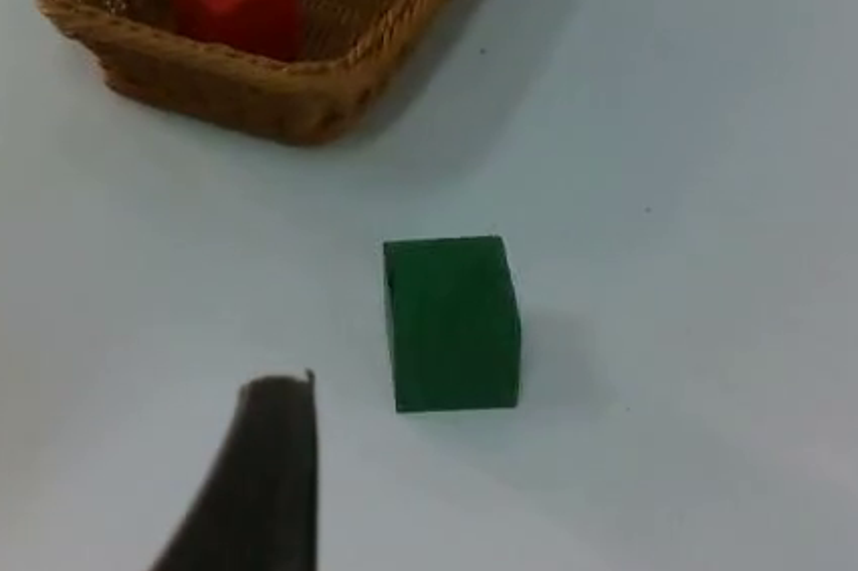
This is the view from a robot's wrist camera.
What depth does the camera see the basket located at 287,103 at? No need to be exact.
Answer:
0.59 m
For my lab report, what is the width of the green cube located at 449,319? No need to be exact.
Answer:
0.05 m
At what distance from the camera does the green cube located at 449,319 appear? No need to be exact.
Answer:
0.47 m
